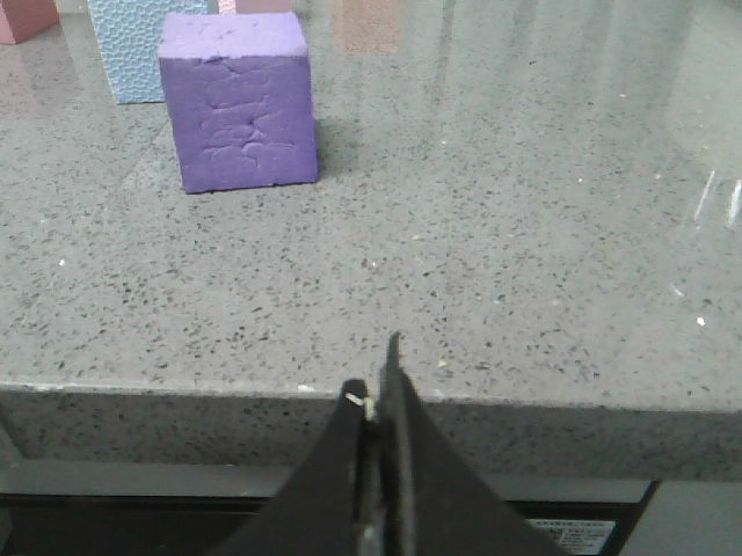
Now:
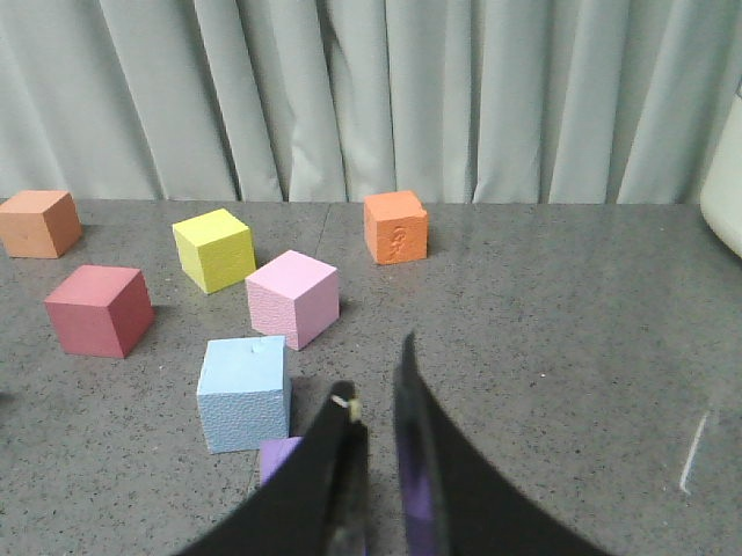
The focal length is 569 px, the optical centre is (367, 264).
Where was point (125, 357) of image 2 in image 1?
[18, 43]
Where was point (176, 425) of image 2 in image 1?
[75, 87]
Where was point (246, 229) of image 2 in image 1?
out of view
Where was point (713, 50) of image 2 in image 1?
out of view
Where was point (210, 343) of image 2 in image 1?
out of view
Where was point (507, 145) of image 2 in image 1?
out of view
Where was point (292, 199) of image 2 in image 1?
out of view
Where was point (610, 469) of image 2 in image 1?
[630, 114]
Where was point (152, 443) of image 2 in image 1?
[40, 97]
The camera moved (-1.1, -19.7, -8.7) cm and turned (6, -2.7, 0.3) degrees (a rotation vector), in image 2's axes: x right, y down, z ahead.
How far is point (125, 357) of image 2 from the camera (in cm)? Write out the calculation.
Match in image 1: (18, 43)
Lens distortion: small
With the camera's turn undone = (18, 43) rotated by (-6, 2.7, -0.3) degrees = (64, 116)
Disparity in y = 116 - 357 = -241 px
Pixels from centre = 116 - 264 = -148 px
Depth = (focal length * move down - pixels from centre * move ahead) / disparity = (569 * (-19.7) - (-148) * (-8.7)) / (-241) = (-11209.3 - 1287.6) / (-241) = -12496.9 / (-241) = 51.9 cm
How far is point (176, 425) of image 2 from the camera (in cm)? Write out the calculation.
Match in image 1: (75, 87)
Lens distortion: small
With the camera's turn undone = (75, 87) rotated by (-6, 2.7, -0.3) degrees = (114, 155)
Disparity in y = 155 - 425 = -270 px
Pixels from centre = 155 - 264 = -109 px
Depth = (focal length * move down - pixels from centre * move ahead) / disparity = (569 * (-19.7) - (-109) * (-8.7)) / (-270) = (-11209.3 - 948.3) / (-270) = -12157.6 / (-270) = 45.0 cm
